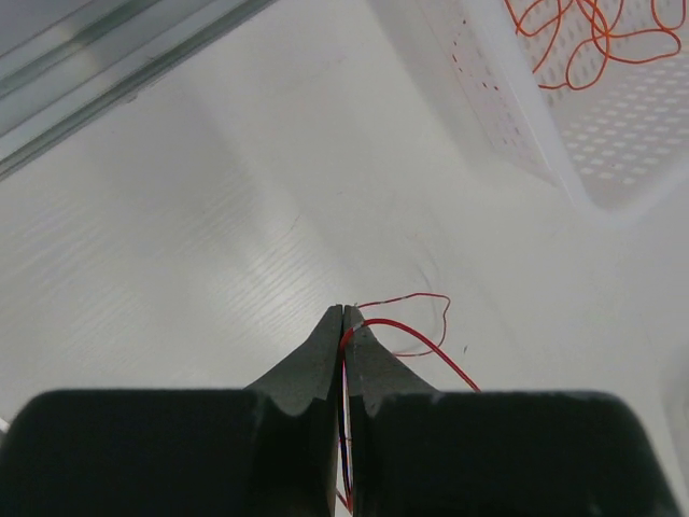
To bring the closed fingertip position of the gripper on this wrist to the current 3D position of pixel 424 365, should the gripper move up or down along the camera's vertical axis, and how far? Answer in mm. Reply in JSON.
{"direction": "down", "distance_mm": 61}

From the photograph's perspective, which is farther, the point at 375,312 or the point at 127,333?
the point at 375,312

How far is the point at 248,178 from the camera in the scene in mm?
274

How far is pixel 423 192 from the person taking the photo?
1.021 feet

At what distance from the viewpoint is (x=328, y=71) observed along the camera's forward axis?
27.4cm

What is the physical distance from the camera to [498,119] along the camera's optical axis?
263mm

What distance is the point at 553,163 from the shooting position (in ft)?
0.707

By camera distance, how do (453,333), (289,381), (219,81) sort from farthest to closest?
1. (453,333)
2. (219,81)
3. (289,381)

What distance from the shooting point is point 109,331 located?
0.272 meters

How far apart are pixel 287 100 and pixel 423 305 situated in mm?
183

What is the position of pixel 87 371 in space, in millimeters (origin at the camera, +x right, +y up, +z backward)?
(-159, -65, -274)

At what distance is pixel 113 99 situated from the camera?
251 mm

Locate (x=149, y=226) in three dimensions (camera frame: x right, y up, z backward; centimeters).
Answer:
(-11.5, 2.8, -26.4)

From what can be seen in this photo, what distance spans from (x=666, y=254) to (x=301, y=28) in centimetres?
39.7

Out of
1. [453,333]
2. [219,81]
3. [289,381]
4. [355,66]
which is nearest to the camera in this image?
[289,381]

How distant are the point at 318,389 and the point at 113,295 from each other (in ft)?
0.775

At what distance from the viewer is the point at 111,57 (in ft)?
0.820

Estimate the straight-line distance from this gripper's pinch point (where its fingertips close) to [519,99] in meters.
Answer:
0.149

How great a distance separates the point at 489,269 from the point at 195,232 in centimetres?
23.1

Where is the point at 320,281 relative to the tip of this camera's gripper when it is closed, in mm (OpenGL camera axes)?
(-7, 10, -155)

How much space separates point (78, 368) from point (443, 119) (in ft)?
0.990

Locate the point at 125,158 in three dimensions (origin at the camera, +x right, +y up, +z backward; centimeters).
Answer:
(-12.4, 6.8, -25.2)

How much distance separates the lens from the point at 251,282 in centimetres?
29.1

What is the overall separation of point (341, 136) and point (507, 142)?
0.111 meters

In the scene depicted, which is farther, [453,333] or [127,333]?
[453,333]

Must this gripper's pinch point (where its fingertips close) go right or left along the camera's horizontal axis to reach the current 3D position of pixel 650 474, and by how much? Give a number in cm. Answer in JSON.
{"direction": "right", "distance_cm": 2.3}

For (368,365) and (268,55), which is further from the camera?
(268,55)
